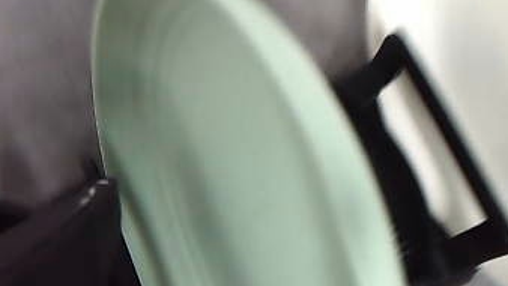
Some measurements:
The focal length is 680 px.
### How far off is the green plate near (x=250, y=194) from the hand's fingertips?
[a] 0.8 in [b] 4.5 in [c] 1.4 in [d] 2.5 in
[b]

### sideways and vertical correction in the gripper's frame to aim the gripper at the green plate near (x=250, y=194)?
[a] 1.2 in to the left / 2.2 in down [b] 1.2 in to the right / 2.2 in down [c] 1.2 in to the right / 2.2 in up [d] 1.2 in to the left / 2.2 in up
[a]

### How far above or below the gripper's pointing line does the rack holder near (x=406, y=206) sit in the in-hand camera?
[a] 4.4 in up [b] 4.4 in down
[b]

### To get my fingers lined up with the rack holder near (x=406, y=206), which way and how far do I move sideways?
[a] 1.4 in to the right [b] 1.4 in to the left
[a]

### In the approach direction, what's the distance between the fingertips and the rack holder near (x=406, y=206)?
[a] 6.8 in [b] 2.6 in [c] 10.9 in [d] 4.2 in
[a]

